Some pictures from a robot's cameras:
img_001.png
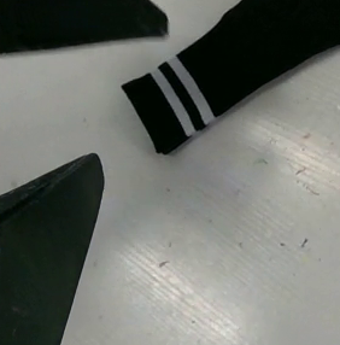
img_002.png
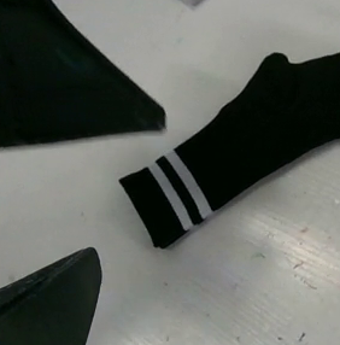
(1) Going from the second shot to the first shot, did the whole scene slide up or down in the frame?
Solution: up
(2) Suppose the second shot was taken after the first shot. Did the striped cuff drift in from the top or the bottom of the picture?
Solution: the top
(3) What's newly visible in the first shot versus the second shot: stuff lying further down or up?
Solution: down
